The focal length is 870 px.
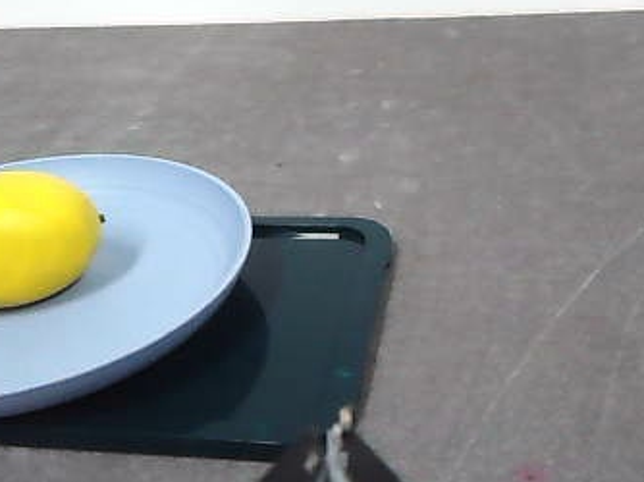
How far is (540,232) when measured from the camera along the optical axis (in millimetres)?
418

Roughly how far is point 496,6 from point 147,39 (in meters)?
0.291

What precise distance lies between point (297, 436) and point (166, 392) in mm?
59

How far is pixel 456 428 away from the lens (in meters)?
0.305

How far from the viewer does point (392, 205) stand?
454 mm

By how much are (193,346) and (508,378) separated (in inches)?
4.94

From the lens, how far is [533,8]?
0.721 m

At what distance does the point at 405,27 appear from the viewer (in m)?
0.714

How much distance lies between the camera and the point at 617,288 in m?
0.373

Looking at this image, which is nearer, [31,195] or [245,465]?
[245,465]

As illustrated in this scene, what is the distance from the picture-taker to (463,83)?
596 millimetres

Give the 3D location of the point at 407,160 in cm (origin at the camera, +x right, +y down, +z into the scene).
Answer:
(4.9, -4.6, 49.9)

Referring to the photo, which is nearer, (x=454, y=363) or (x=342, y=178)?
(x=454, y=363)

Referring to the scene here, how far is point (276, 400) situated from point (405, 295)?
89 millimetres

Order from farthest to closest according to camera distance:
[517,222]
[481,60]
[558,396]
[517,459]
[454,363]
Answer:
[481,60] → [517,222] → [454,363] → [558,396] → [517,459]

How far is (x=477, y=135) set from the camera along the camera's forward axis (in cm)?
52.2

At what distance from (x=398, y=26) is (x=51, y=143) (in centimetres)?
30.8

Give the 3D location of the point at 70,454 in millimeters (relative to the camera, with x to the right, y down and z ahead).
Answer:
(-90, 76, 309)

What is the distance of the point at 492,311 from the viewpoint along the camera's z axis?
14.38 inches

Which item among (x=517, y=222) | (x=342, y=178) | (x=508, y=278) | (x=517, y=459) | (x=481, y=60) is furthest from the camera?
(x=481, y=60)

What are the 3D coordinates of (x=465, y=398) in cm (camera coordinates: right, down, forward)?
(5.3, 5.8, 31.9)

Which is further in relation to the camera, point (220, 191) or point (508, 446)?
point (220, 191)

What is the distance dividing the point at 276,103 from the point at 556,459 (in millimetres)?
364
